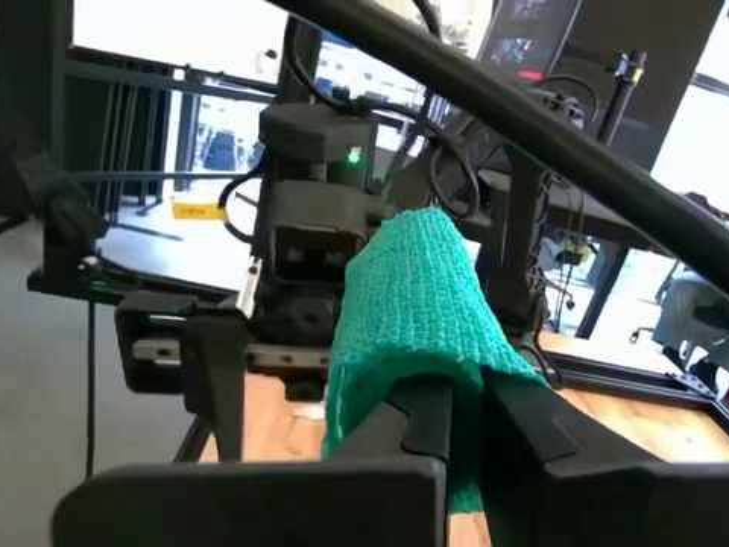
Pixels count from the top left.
How much distance separates the camera from the teal roll at pixel (x=421, y=342)?
3.4 inches.

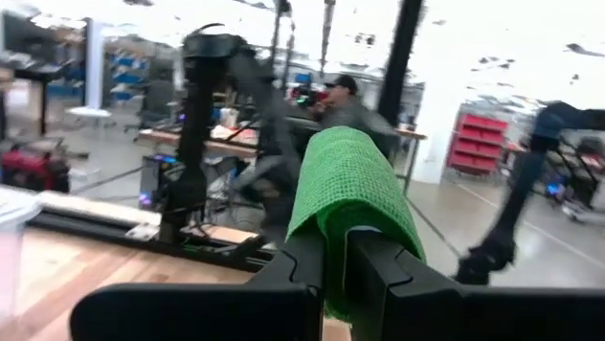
How much distance separates the camera from the roll at pixel (x=354, y=205)?
3.5 inches.

